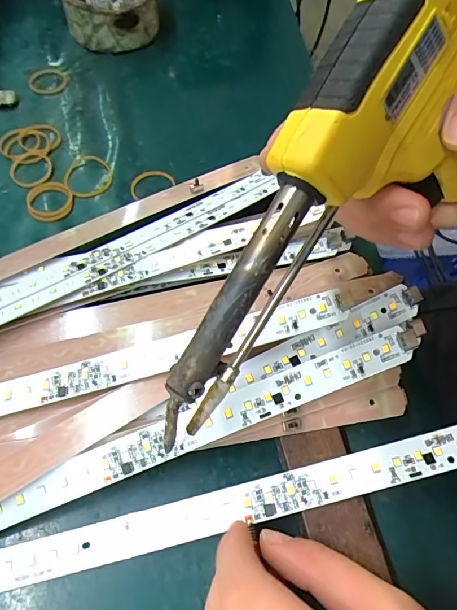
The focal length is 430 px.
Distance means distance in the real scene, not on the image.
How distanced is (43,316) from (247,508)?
0.15 meters

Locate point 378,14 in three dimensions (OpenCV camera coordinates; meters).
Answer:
(0.047, -0.092, 0.136)

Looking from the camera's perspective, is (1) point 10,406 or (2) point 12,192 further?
(2) point 12,192

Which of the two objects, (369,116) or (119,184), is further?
(119,184)

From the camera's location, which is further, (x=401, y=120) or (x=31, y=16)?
(x=31, y=16)

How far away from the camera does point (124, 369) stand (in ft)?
0.69

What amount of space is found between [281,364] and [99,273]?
0.382 ft

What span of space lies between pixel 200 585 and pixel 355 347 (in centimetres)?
12.8

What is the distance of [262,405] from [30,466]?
0.11 metres

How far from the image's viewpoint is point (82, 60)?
396 mm

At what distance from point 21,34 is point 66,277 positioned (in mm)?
319

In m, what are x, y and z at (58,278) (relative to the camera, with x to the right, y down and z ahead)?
(-0.099, -0.016, 0.251)

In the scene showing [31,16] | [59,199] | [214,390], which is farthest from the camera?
[31,16]

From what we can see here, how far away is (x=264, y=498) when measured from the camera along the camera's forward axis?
0.19 meters

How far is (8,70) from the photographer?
382 millimetres

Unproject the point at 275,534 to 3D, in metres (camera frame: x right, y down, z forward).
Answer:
(0.020, 0.096, 0.181)

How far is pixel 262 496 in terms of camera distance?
195 millimetres

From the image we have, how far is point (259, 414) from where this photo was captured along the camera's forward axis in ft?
0.65

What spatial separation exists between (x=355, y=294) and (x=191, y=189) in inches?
5.29

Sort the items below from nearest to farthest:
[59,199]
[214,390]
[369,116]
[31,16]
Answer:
[369,116] → [214,390] → [59,199] → [31,16]

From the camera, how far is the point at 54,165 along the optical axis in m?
0.32

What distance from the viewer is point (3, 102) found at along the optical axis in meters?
0.35

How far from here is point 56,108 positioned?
1.168 feet
